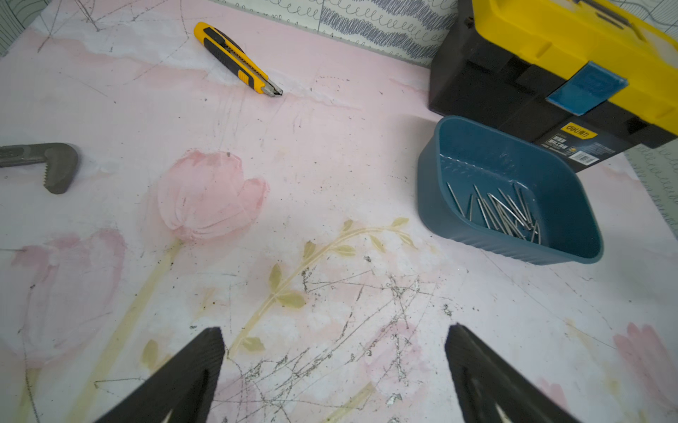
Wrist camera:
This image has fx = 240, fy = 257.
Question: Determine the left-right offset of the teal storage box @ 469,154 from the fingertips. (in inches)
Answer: right by 8.5 in

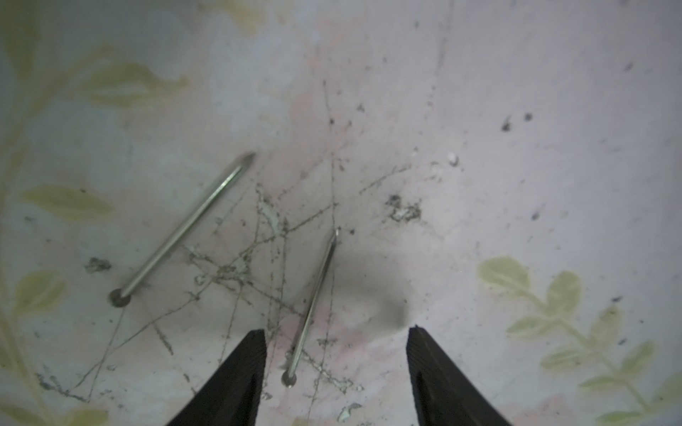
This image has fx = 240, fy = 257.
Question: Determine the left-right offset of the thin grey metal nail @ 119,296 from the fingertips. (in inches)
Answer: left by 3.2 in

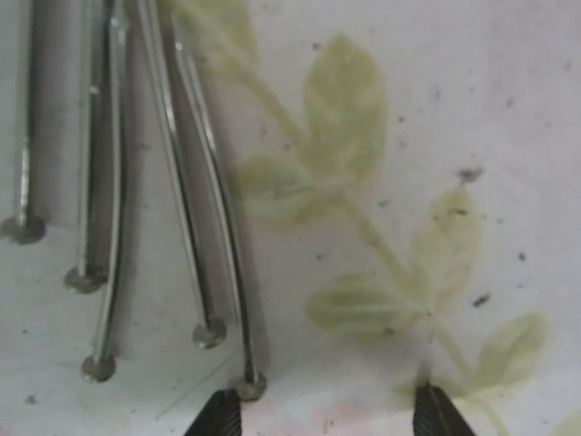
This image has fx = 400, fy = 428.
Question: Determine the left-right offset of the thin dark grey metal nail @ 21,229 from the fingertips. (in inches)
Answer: left by 2.2 in

